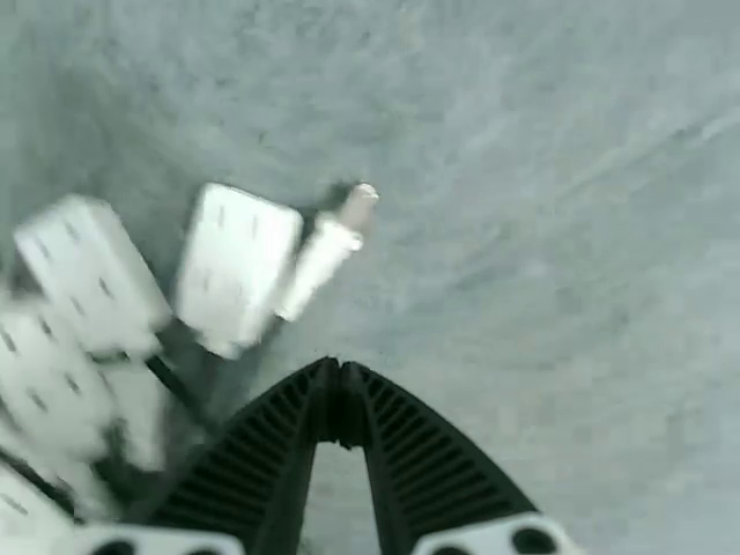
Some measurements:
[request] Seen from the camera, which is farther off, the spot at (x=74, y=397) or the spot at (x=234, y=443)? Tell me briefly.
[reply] The spot at (x=74, y=397) lies farther out.
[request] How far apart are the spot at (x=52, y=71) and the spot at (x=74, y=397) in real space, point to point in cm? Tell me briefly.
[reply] Best guess: 12.2cm.
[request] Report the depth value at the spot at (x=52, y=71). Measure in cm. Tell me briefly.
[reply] The spot at (x=52, y=71) sits about 19.6cm away.
